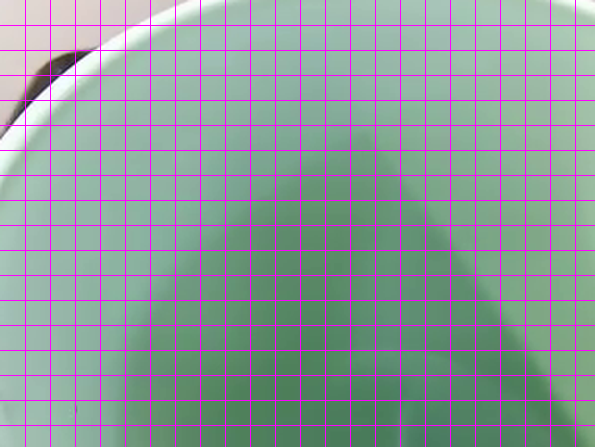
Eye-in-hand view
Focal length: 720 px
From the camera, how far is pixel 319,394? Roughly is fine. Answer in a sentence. Pixel 319,394 lies at roughly 156 millimetres from the camera.
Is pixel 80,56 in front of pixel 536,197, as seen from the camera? nope
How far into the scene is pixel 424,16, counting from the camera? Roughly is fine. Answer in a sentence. Looking through the camera, pixel 424,16 is about 115 millimetres away.
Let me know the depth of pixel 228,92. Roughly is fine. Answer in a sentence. The camera is separated from pixel 228,92 by 116 millimetres.
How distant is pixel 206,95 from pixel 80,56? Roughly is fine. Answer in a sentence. The estimated distance from pixel 206,95 to pixel 80,56 is 234 millimetres.
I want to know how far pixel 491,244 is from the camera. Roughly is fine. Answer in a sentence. Along the camera's viewing axis, pixel 491,244 is 131 millimetres out.
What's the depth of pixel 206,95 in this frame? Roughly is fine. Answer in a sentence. The camera is separated from pixel 206,95 by 114 millimetres.
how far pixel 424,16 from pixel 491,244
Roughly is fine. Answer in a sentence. The actual distance between pixel 424,16 and pixel 491,244 is close to 44 millimetres.
